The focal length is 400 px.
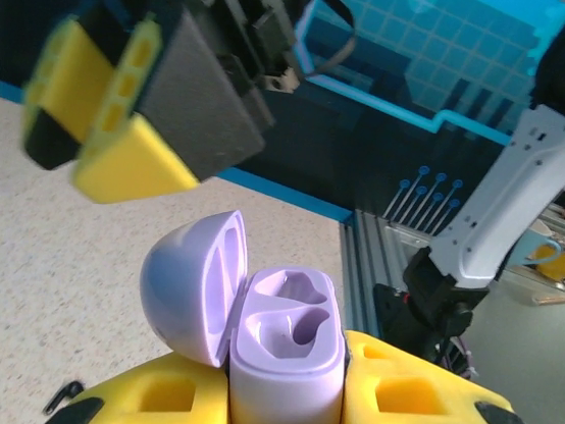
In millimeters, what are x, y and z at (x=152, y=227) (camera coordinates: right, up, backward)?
(-179, -22, -547)

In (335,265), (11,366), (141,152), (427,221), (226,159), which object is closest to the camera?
(141,152)

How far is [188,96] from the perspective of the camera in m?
0.132

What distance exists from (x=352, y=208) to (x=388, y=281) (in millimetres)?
197

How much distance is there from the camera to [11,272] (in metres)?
0.415

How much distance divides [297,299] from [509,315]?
0.741m

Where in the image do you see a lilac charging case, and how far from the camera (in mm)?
(287,365), 63 mm

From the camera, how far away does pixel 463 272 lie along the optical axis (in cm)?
42.6

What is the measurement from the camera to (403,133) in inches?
27.91

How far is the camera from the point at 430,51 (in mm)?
633

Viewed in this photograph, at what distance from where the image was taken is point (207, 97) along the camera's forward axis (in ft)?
0.452

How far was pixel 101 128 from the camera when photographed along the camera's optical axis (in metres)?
0.136

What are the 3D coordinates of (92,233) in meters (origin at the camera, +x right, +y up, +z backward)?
(-0.240, -0.028, -0.497)

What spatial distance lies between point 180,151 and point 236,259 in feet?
0.208

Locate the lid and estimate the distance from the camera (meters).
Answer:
(192, 283), 0.064 meters

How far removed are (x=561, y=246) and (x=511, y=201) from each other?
1.846 ft

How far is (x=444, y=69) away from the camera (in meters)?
0.646

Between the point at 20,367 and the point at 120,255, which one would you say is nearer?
the point at 20,367

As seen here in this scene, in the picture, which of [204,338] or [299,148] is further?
[299,148]
